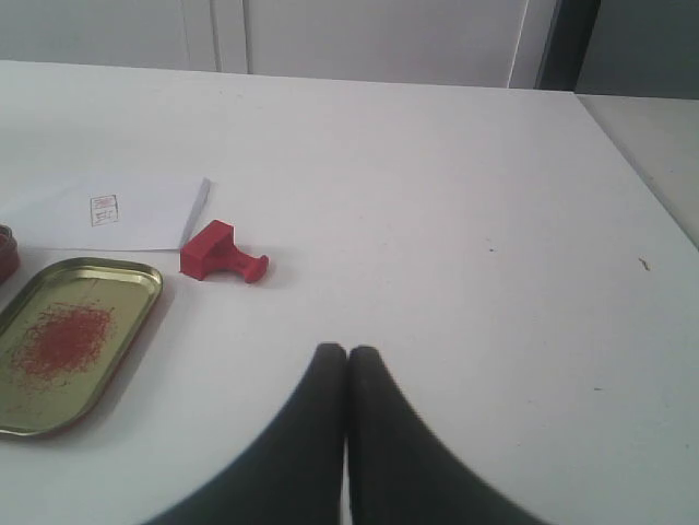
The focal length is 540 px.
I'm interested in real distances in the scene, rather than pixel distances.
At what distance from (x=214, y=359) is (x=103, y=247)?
14.1cm

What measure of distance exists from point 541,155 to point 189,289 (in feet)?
1.194

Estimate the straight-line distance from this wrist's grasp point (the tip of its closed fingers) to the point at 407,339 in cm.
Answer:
22.1

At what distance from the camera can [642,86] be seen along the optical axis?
2.844 feet

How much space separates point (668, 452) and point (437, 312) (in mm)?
144

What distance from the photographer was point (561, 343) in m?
0.337

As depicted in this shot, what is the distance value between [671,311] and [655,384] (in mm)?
72

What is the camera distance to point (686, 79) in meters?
0.814

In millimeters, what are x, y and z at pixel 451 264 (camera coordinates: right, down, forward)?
(77, 18, 397)

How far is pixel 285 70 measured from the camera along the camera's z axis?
927mm

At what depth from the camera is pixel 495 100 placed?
2.122 feet

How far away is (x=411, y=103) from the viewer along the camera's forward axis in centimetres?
63.3

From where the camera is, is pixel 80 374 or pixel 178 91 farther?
pixel 178 91

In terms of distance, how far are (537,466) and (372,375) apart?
0.706 feet

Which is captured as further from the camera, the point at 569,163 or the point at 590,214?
the point at 569,163

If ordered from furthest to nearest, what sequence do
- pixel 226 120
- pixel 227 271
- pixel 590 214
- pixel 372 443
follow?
pixel 226 120, pixel 590 214, pixel 227 271, pixel 372 443

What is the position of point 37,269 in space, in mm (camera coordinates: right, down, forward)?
(-214, 20, 375)

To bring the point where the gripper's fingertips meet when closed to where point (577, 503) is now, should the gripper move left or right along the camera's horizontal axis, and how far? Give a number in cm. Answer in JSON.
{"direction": "right", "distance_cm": 10.9}

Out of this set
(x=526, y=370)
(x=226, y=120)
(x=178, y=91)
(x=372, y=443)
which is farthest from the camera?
(x=178, y=91)

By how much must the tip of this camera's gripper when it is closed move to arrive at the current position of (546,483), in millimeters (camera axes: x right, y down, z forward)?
(97, 86, 144)

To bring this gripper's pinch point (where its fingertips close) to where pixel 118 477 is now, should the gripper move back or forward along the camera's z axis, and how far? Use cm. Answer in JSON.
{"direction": "forward", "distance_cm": 13.9}

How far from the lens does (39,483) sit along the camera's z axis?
255mm

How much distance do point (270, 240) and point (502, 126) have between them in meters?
0.314

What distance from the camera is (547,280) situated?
1.265 ft

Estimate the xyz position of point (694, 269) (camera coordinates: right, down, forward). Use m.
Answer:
(0.255, 0.022, 0.400)

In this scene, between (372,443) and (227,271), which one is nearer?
(372,443)

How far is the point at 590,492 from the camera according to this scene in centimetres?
26.1
